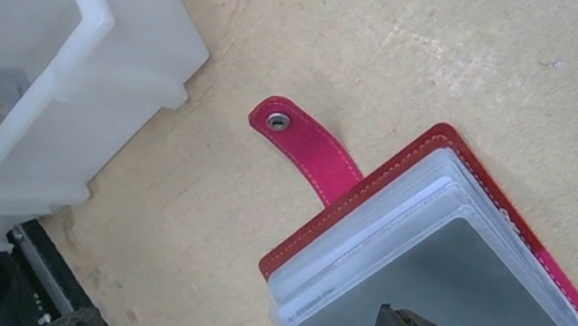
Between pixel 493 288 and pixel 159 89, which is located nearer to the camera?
pixel 493 288

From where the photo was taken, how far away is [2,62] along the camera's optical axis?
1.131 feet

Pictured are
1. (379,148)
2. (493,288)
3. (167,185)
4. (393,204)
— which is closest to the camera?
(493,288)

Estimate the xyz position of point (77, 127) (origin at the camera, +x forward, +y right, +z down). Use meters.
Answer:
(0.275, -0.101, -0.017)

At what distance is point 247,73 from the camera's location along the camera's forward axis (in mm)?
282

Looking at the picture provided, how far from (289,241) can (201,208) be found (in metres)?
0.06

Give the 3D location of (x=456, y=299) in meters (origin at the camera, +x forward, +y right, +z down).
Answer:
(0.203, 0.057, 0.047)

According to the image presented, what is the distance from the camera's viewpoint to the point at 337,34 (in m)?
0.26

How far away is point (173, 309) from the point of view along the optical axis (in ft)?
0.98

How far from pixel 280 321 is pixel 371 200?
60 mm

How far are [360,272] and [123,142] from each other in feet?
0.52

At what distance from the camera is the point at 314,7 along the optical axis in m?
0.26

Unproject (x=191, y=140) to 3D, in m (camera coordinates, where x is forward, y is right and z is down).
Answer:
(0.298, -0.050, -0.012)

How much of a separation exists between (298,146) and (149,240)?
11.0cm

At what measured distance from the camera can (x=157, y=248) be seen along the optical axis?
0.31 meters

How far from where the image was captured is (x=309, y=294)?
22.9 centimetres

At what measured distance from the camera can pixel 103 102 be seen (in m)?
0.27

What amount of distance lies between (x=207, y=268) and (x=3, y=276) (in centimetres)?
16.5

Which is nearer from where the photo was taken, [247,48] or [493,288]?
[493,288]

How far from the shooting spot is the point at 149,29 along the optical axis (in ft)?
0.86

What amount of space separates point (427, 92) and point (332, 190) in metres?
0.06

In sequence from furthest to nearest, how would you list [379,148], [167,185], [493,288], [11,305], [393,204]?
1. [11,305]
2. [167,185]
3. [379,148]
4. [393,204]
5. [493,288]

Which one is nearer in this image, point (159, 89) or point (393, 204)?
point (393, 204)
